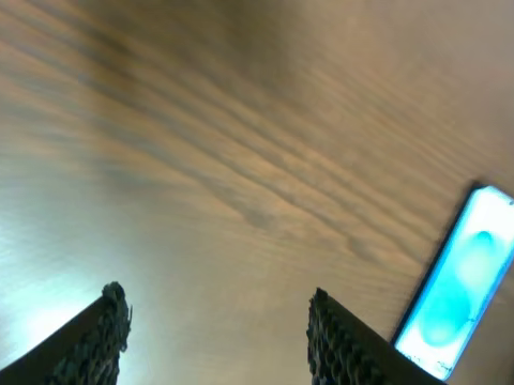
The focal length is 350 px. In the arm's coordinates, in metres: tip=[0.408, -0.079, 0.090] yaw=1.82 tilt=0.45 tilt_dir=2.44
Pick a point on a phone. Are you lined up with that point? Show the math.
Phone: pixel (492, 222)
Spot straight below the gripper: (147, 219)
Gap right in the image ≈ 0.274 m
Gap up in the image ≈ -0.026 m
Image right, in the arm's axes = (cos(yaw), sin(yaw)) = (cos(1.82), sin(1.82)) = (-0.247, 0.969)
Image up, in the arm's axes = (-sin(yaw), cos(yaw)) = (-0.969, -0.247)
Move = gap right × image right + gap up × image up = 0.274 × (-0.247, 0.969) + (-0.026) × (-0.969, -0.247) = (-0.042, 0.272) m
Target = tip + move = (0.408, -0.079) + (-0.042, 0.272) = (0.366, 0.193) m
Length of the move = √((-0.042)² + 0.272²) = 0.275 m
Lined up (within 0.02 m)? 0.275 ≥ 0.02, so no
